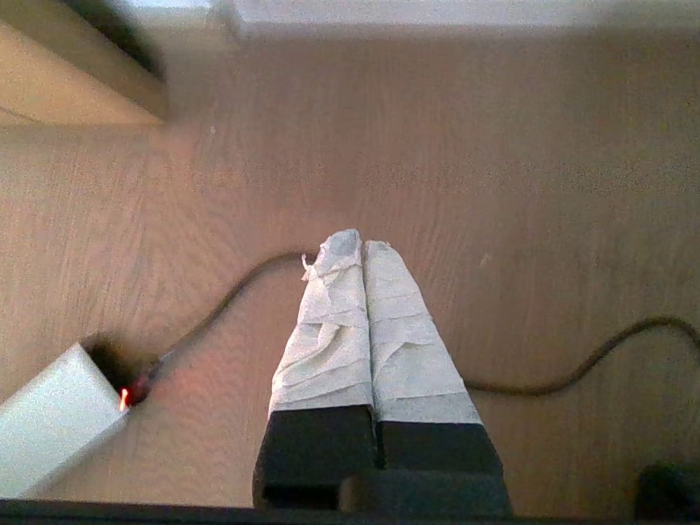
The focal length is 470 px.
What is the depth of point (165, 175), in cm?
58.7
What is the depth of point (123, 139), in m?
0.59
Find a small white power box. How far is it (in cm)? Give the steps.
Pixel: (37, 431)
Edges: (12, 394), (69, 465)
Size in pixels = sqrt((69 - 12)**2 + (465 - 394)**2) = 91 px
Actual size ~ 11.0 cm
Depth = focal length * actual size / size in pixels = 470 * 11.0 / 91 = 56.8 cm
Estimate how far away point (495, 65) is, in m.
0.55
